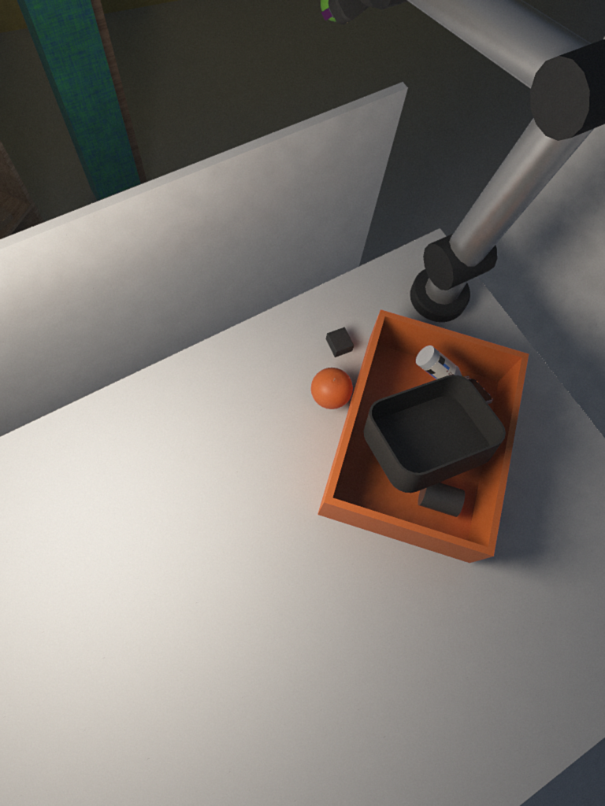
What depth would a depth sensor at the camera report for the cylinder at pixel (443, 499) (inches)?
41.9 inches.
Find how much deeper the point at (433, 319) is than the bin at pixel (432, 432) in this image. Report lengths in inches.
7.5 inches.
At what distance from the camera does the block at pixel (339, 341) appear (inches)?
47.1 inches.
